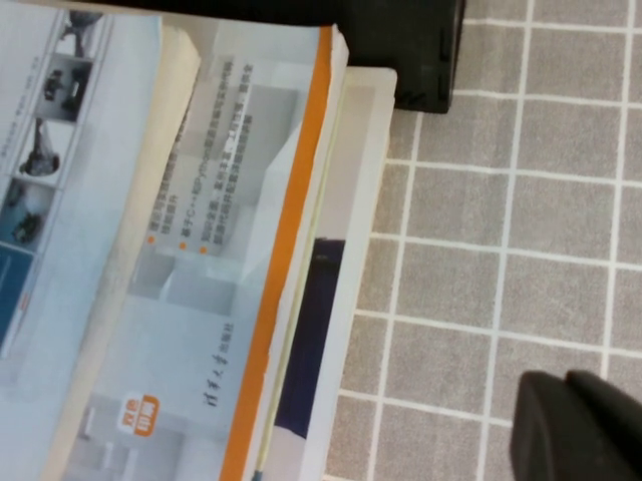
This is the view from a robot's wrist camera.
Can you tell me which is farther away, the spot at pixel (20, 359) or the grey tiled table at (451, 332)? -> The grey tiled table at (451, 332).
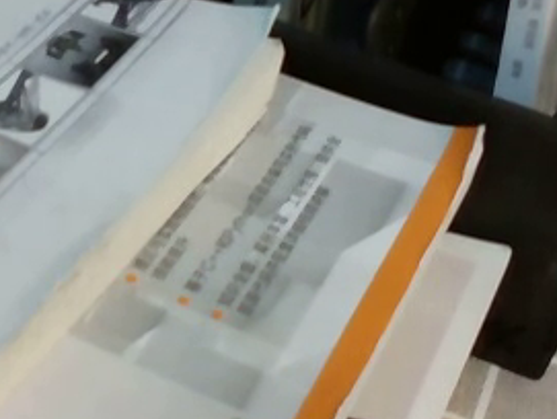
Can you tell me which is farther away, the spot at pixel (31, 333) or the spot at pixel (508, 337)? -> The spot at pixel (508, 337).
